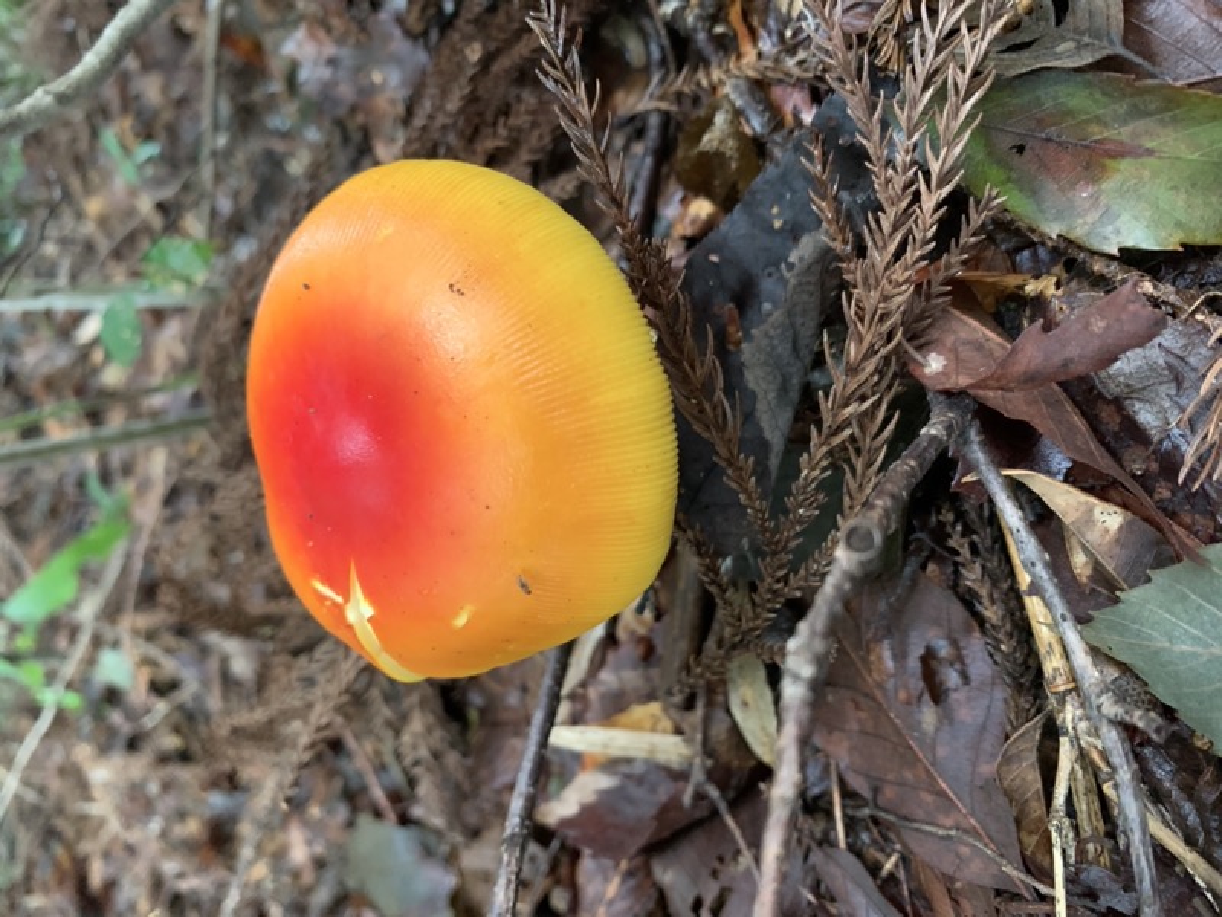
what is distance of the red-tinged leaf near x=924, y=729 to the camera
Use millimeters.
239 millimeters
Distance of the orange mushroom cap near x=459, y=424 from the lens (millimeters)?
215 millimeters
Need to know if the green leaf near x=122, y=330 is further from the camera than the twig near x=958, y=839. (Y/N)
Y
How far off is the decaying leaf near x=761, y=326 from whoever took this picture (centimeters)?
23.5 centimeters
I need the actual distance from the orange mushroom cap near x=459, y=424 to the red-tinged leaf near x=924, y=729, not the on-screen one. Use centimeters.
10.9 centimeters
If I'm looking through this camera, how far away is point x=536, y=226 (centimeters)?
21.9 centimeters
